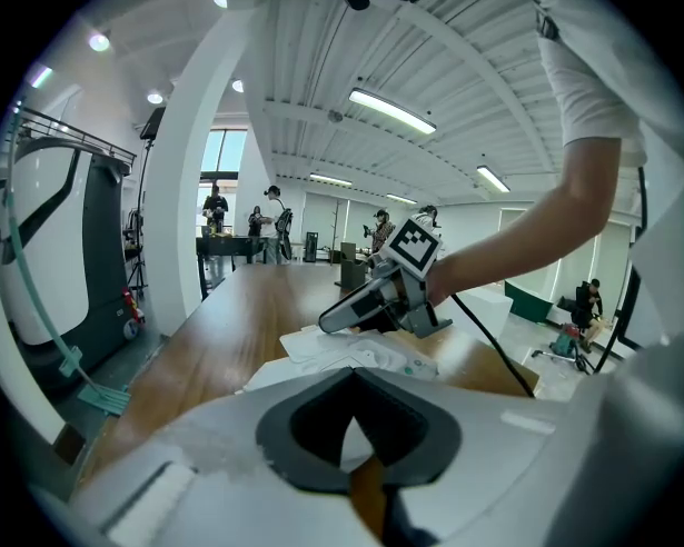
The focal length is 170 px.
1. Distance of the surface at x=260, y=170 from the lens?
around 4.785 metres
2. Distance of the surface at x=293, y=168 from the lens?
around 4.265 metres
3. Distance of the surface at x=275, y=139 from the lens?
around 2.809 metres
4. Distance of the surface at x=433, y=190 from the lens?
around 4.236 metres
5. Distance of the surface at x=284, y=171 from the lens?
around 4.572 metres
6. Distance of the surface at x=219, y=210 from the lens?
around 3.369 metres
